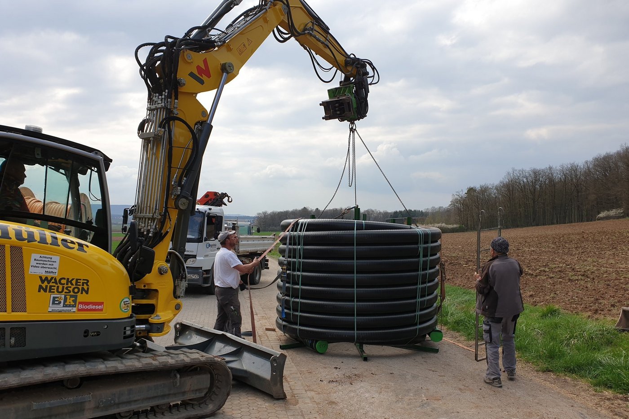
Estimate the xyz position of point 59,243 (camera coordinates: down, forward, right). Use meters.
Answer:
(0.29, 3.95, -2.14)

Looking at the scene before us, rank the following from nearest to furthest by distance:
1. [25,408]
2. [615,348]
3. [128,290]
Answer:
1. [25,408]
2. [128,290]
3. [615,348]

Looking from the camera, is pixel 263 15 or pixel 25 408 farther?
pixel 263 15

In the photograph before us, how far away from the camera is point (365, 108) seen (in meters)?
8.86

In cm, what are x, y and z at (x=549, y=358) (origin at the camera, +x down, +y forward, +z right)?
(217, 684, 341)

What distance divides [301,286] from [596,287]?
30.3 ft

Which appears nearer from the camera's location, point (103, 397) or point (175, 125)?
point (103, 397)

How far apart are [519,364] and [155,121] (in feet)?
19.9

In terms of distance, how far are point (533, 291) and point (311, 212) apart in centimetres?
673

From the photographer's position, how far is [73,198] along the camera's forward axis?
466 centimetres

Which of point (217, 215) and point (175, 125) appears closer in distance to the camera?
point (175, 125)

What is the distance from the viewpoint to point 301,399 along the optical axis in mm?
5320

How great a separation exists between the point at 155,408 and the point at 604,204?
223 ft

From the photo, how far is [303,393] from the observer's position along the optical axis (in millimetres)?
5488

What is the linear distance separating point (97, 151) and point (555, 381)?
6.25m

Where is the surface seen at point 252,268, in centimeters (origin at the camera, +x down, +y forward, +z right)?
(87, 699, -92)

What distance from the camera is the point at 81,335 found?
13.4 feet

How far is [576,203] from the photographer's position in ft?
204

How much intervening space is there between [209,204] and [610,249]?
18854 mm

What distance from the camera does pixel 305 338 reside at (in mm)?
7094

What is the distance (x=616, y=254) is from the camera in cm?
2044

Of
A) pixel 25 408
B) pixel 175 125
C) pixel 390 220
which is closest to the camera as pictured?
pixel 25 408

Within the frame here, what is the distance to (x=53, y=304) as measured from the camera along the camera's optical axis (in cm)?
391
